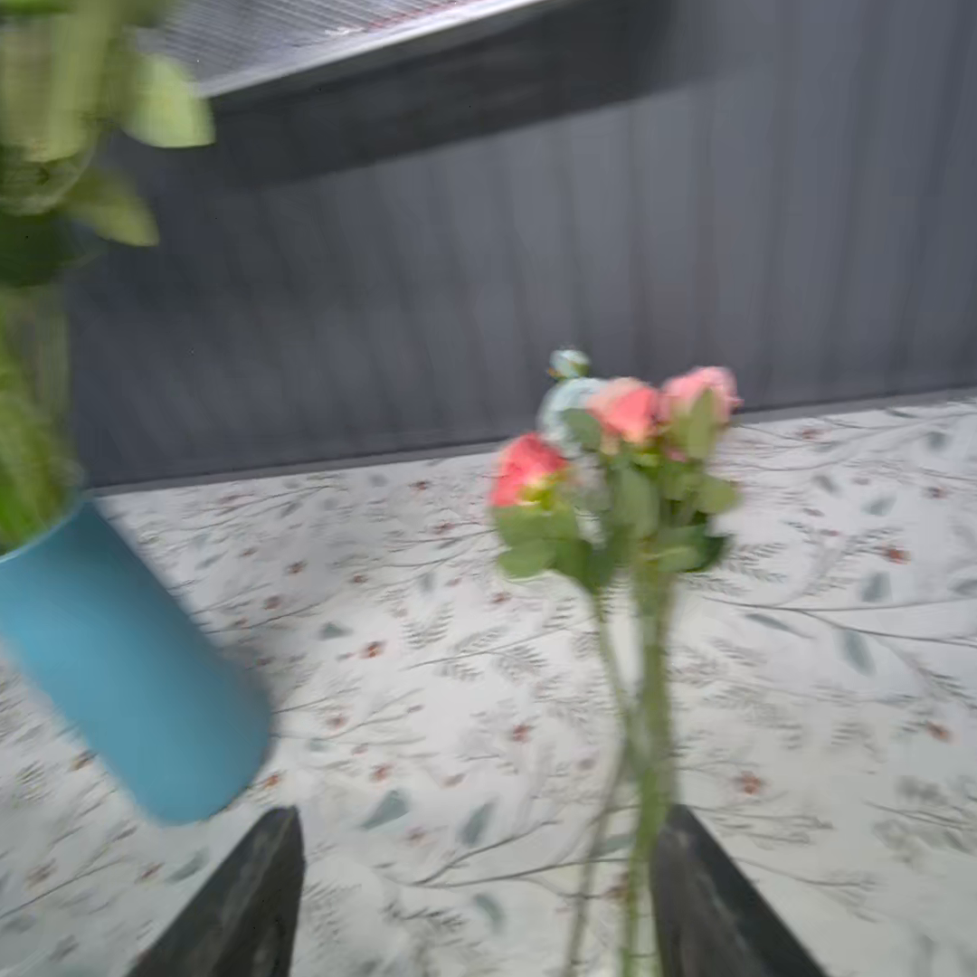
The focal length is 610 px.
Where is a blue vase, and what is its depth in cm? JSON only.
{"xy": [99, 633], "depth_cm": 32.3}
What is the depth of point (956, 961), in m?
0.269
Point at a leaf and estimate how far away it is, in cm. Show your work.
Position in the image: (165, 120)
Edge pixels: (133, 94), (210, 114)
Apparent size = sqrt((210 - 133)**2 + (114 - 94)**2) = 80 px
Actual size ~ 3.7 cm
Distance = focal length * actual size / apparent size = 610 * 3.7 / 80 = 28.2 cm
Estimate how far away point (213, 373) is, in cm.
70.0
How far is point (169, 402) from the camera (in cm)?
73.5
